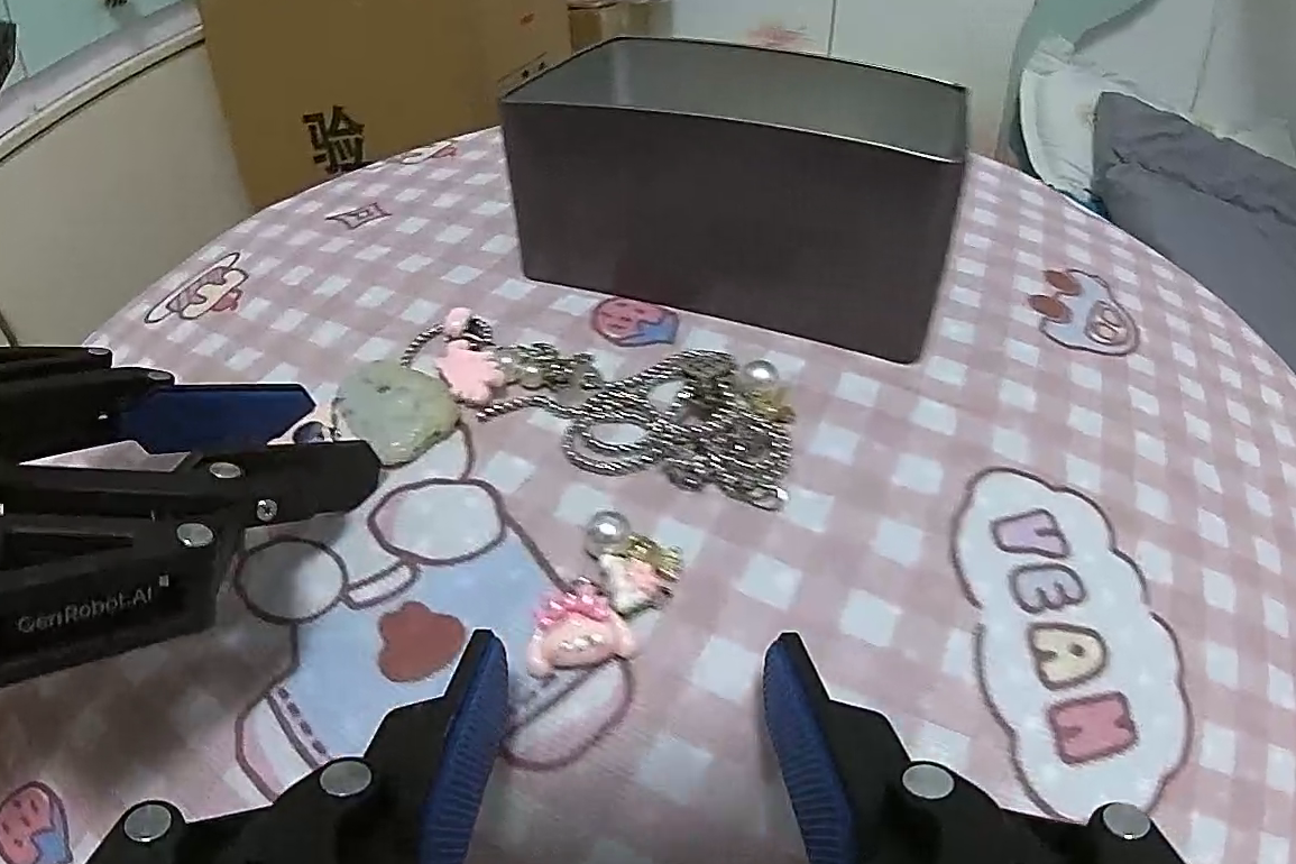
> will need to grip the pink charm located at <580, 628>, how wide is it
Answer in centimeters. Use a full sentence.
For the pink charm located at <580, 628>, the width is 1.9 centimeters.
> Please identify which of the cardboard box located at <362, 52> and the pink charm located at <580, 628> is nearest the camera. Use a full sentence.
When the cardboard box located at <362, 52> and the pink charm located at <580, 628> are compared by distance to the camera, the closer is the pink charm.
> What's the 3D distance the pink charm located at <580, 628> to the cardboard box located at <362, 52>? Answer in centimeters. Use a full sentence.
The straight-line distance between the pink charm located at <580, 628> and the cardboard box located at <362, 52> is 83.8 centimeters.
